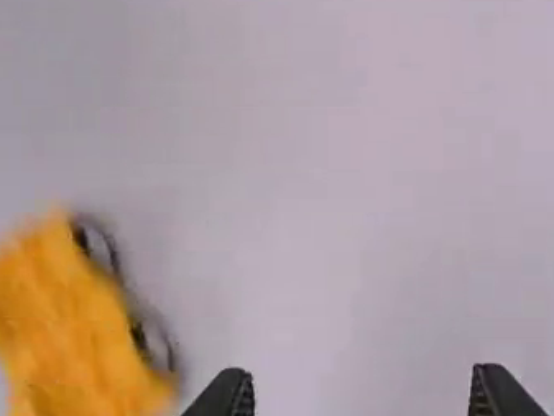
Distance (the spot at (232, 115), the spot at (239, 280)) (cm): 7
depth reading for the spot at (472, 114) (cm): 28
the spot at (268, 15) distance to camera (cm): 31
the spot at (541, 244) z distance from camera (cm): 27
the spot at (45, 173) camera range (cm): 31
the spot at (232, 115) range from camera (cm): 30
